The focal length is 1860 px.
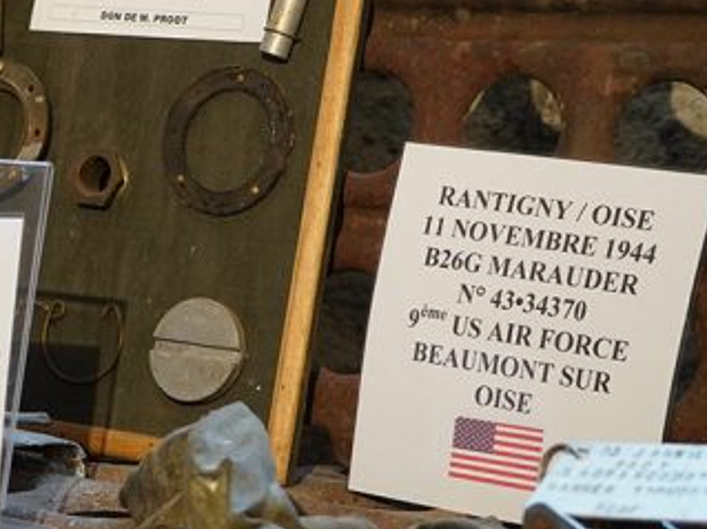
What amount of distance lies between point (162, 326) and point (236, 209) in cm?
14

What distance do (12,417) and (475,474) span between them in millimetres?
432

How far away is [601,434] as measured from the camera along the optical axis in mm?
1680

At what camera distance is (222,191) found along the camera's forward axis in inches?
72.5

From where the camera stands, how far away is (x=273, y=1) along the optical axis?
1.84 m

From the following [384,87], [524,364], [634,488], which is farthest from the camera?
[384,87]

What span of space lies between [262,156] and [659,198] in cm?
39

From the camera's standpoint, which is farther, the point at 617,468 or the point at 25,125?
the point at 25,125

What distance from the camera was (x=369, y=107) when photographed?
240 centimetres

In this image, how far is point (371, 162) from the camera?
2.40 meters

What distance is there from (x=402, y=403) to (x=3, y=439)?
40 cm

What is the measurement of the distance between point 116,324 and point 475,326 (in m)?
0.37

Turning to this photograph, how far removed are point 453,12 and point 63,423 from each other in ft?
1.88

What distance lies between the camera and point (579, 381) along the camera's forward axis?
169 centimetres

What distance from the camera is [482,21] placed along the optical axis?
188 cm

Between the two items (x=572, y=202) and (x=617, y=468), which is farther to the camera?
(x=572, y=202)

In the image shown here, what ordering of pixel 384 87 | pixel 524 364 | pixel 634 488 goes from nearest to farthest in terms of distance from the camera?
pixel 634 488, pixel 524 364, pixel 384 87

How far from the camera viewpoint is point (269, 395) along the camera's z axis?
1783 millimetres

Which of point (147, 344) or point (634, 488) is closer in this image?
point (634, 488)

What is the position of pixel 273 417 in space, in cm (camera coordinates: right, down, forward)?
(-8, 15, 177)

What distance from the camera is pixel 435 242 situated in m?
1.78

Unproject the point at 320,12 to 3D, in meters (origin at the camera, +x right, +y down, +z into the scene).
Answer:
(-0.03, -0.25, 1.83)

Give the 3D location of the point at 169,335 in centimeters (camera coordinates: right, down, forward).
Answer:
(-18, 7, 184)
